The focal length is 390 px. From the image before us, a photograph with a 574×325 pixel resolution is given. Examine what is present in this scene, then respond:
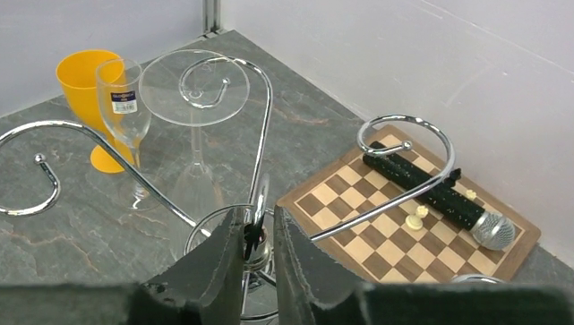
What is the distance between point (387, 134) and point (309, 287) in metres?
0.647

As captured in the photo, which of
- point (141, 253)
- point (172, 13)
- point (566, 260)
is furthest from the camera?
point (172, 13)

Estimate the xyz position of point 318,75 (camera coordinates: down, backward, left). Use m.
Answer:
(-0.175, -0.790, -0.062)

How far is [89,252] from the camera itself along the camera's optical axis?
1.596 feet

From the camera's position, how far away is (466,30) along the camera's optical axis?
1.836ft

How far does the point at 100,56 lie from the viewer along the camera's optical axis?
500 millimetres

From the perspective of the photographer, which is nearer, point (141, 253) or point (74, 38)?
point (141, 253)

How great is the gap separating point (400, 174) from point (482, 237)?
13.9cm

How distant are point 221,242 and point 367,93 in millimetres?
663

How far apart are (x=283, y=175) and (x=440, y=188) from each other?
235 millimetres

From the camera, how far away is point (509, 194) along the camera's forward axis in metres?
0.629

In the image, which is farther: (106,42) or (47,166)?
(106,42)

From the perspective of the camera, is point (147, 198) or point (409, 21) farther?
point (409, 21)

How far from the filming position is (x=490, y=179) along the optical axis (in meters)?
0.639

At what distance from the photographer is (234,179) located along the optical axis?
1.980 ft

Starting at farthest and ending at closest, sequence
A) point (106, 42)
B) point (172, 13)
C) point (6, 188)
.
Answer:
point (172, 13) → point (106, 42) → point (6, 188)

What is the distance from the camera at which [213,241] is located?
0.103 m

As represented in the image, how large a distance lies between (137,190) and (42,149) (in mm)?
175

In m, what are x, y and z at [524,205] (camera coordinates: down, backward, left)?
(0.067, -0.620, -0.368)

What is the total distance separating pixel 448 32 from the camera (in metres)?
0.579

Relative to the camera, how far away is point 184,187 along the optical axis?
578mm

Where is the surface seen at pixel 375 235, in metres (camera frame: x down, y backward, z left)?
(0.102, -0.544, -0.122)

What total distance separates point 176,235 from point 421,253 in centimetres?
33.5
